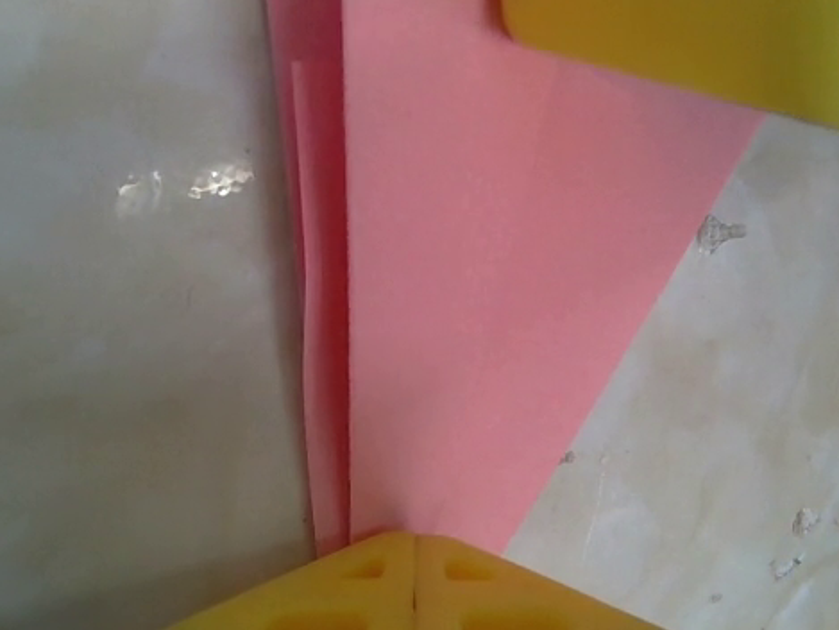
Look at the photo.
TCP correction for the paper @ (494, 272) (centimeters) ... right 1.0, up 3.5
fingertip advance needed to reach the paper @ (494, 272) (centimeters) ... 1.9
